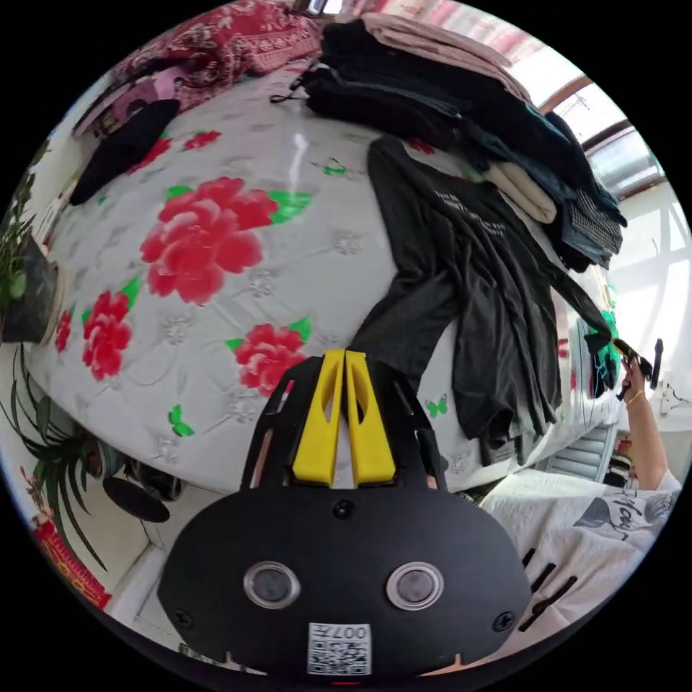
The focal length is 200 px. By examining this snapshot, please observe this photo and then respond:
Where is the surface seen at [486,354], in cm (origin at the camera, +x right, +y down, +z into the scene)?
(22.1, 0.4, 28.1)

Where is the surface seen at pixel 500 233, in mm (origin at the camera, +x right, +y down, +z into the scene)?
(351, -270, 340)

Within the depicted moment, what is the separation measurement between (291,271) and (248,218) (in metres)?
0.11

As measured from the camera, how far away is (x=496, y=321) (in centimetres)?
29.7

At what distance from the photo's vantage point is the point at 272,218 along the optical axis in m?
0.23

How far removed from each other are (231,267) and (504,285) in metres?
0.46

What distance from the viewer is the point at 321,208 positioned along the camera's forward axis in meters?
0.25

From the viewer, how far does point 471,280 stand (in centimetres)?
29.0

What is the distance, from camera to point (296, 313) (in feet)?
0.75

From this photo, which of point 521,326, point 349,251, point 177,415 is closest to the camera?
point 177,415

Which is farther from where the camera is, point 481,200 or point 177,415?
point 481,200

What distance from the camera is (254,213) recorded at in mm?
223

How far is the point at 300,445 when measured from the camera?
69 millimetres

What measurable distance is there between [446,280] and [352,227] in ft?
0.52

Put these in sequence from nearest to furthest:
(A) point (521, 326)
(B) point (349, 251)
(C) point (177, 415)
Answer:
(C) point (177, 415), (B) point (349, 251), (A) point (521, 326)

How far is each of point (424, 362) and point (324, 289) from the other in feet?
0.52

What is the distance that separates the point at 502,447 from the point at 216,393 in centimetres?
44.3

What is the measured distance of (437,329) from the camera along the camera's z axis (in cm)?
26.2

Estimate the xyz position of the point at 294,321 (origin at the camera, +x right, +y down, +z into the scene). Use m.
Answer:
(-0.062, -0.035, 0.228)

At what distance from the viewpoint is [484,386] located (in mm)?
277

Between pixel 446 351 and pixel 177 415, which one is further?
pixel 446 351

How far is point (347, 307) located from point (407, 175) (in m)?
0.29

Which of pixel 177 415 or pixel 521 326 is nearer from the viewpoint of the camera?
pixel 177 415
